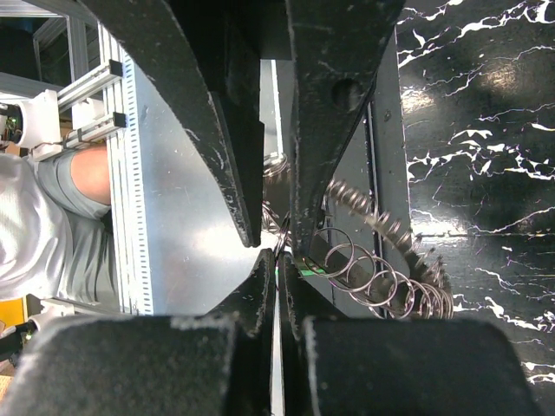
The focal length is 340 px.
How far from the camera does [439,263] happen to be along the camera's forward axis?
36.1cm

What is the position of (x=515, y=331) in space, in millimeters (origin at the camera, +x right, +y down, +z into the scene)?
(230, 118, 329)

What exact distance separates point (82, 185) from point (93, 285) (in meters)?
0.292

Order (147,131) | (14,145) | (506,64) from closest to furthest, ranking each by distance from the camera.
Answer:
(506,64)
(147,131)
(14,145)

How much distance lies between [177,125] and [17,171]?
2.019ft

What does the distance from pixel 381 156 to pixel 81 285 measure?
3.031 ft

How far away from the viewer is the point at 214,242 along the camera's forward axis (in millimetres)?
565

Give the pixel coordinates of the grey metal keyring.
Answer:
[381,281]

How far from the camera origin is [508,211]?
1.076 feet

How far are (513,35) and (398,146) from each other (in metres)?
0.145

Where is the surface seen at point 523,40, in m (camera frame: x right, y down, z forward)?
(0.227, -0.160, 0.314)

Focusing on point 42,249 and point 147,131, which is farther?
point 42,249

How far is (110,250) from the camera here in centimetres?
98.4

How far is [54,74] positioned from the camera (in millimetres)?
2341

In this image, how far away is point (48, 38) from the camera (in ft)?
7.478

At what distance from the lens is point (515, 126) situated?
1.054 feet

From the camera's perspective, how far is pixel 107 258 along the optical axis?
0.967 metres

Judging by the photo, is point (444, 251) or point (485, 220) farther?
point (444, 251)
